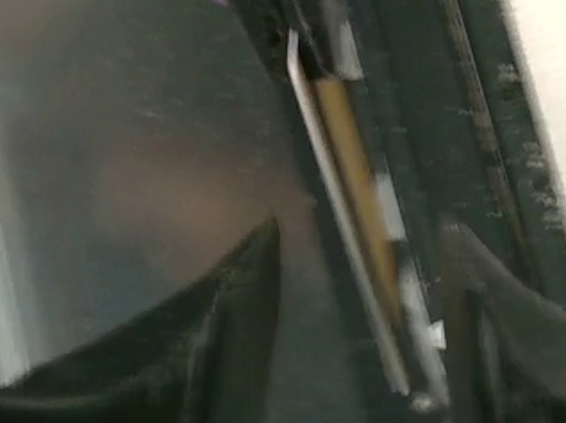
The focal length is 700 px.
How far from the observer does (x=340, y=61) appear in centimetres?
12.7

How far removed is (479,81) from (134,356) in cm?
30.7

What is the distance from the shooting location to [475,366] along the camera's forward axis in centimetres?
8.5

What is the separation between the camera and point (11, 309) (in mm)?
712

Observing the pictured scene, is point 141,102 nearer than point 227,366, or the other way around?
point 227,366

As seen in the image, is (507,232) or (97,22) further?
(97,22)

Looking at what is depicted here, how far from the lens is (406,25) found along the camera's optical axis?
37.9 cm

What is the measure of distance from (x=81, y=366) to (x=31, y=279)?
0.635 meters

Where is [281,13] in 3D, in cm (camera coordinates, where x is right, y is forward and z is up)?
(0.0, 11.8, 3.4)

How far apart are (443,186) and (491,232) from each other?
0.037 metres

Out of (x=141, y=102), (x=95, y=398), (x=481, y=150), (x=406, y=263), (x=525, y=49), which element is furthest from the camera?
(x=141, y=102)

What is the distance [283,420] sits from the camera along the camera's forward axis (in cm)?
48.8

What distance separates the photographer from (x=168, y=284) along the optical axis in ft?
1.799

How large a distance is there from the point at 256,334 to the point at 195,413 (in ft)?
0.117

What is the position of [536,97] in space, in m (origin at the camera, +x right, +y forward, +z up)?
(0.127, 0.335, 0.057)

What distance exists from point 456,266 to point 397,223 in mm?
290

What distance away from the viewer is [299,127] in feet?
1.448

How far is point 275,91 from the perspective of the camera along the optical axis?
449mm

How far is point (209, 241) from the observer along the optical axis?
1.675 feet

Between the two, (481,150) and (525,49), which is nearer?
(525,49)

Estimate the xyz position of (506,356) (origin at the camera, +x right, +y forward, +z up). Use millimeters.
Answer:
(25, 77, -16)

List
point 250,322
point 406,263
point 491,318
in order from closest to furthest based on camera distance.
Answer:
point 491,318, point 250,322, point 406,263
